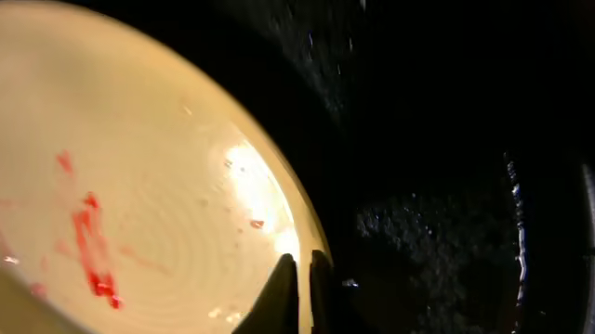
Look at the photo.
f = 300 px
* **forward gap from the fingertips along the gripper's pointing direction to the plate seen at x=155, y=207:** 3.5 centimetres
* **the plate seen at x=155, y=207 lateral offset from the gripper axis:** left: 5.9 centimetres
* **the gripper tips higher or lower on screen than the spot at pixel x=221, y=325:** higher
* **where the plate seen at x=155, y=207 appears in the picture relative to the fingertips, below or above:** above
